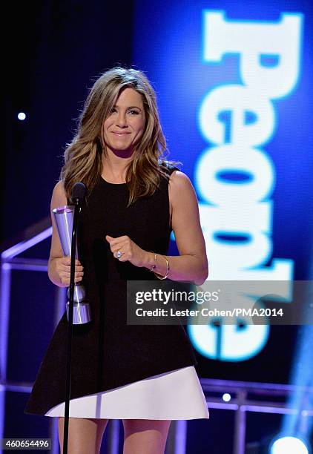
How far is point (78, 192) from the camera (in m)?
7.110
